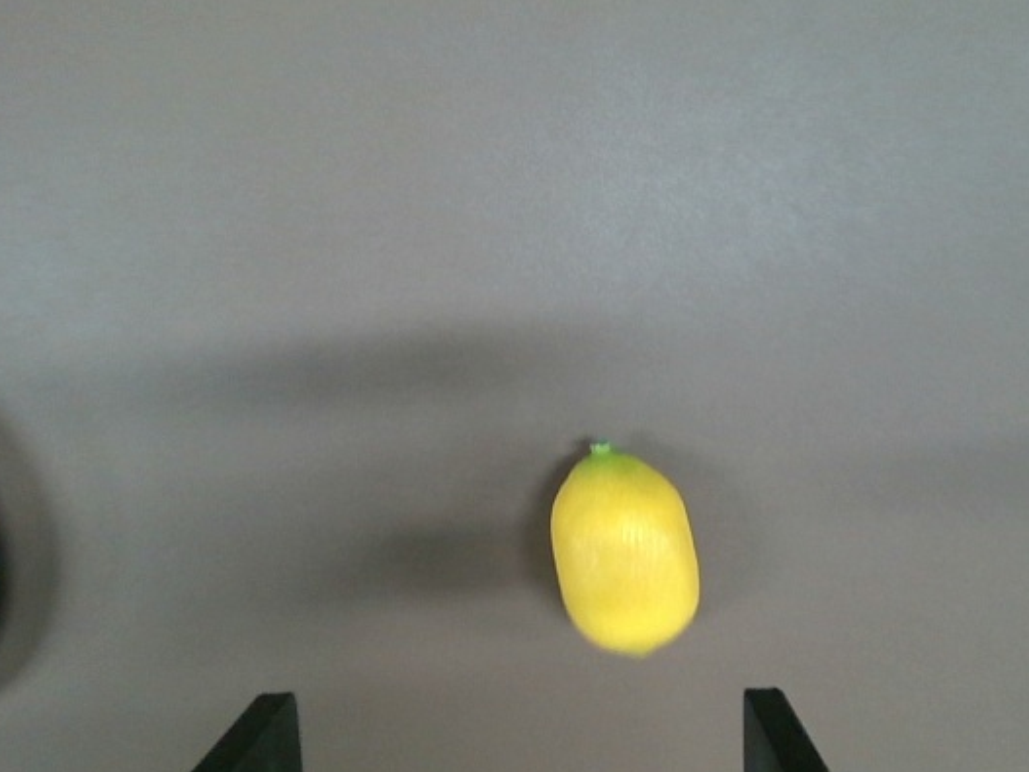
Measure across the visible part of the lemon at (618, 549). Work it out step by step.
True size ≈ 5.7 cm
Edge pixels: (555, 562), (691, 535)
Size in pixels = √((691 − 555)² + (562 − 535)²) = 139 px
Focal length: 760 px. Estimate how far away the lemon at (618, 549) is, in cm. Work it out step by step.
Distance from the camera = focal length × true size ÷ size in pixels = 760 × 5.7 ÷ 139 = 31.2 cm
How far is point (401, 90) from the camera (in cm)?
32.0
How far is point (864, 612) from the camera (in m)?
0.365
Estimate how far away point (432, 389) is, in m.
0.346
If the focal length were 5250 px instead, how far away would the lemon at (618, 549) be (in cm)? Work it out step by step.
Distance from the camera = focal length × true size ÷ size in pixels = 5250 × 5.7 ÷ 139 = 215.3 cm
